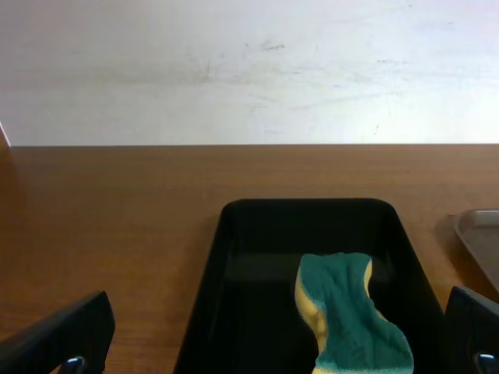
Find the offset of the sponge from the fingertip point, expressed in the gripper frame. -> right by 5.6 cm; down by 12.7 cm; forward by 9.1 cm
